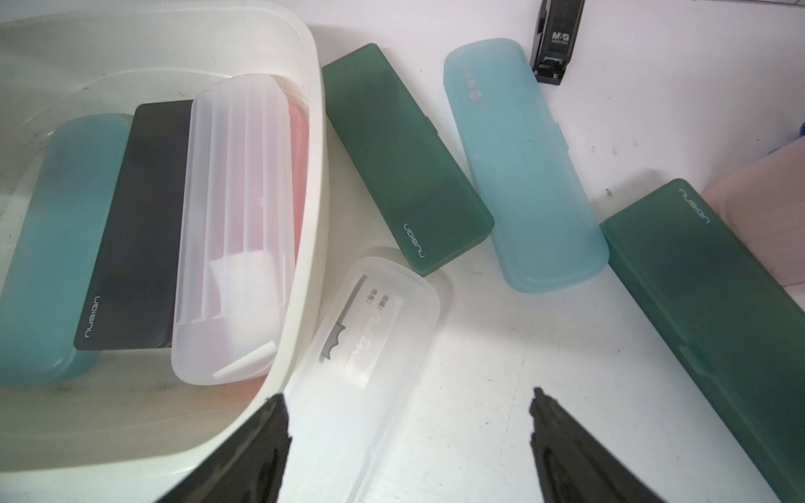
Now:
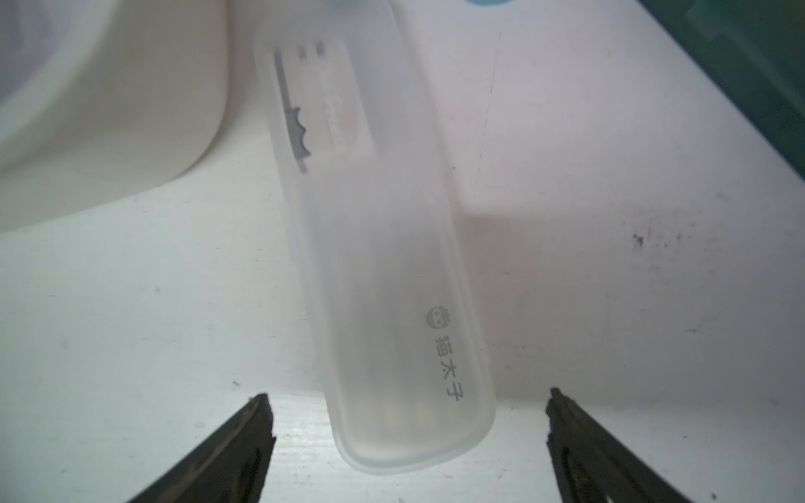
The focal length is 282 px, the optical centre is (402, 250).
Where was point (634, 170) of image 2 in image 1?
[632, 462]
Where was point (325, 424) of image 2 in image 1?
out of view
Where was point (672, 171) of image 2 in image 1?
[665, 471]
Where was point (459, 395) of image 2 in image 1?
out of view
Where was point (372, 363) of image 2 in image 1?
out of view
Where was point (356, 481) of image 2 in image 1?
out of view
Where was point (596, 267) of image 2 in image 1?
out of view
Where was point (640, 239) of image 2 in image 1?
out of view
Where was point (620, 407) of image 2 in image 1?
out of view
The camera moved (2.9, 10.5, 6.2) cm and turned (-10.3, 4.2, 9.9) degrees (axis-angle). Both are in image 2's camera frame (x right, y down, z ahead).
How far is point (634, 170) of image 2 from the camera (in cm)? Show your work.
Match in image 1: (632, 462)
Lens distortion: small, but non-square pixels can throw off triangulation
Depth by eye ≈ 14.7 cm
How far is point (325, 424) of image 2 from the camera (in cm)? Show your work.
Match in image 1: out of view, so can't triangulate
Depth by eye ≈ 13.8 cm
